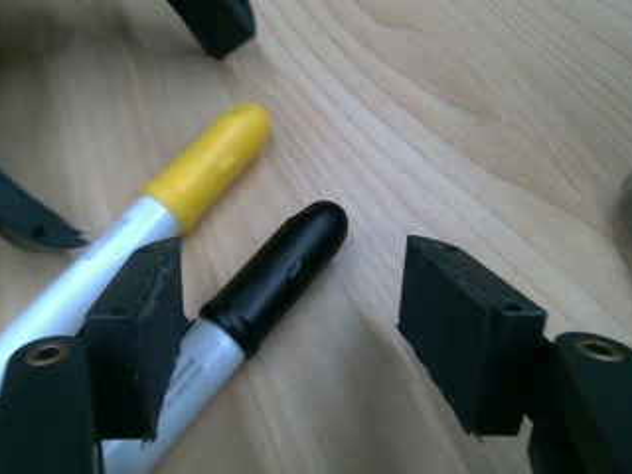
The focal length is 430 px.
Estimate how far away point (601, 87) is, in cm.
15.8
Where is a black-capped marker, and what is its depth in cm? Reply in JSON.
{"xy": [273, 267], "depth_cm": 10.5}
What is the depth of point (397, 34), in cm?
17.2
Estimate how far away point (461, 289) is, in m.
0.07
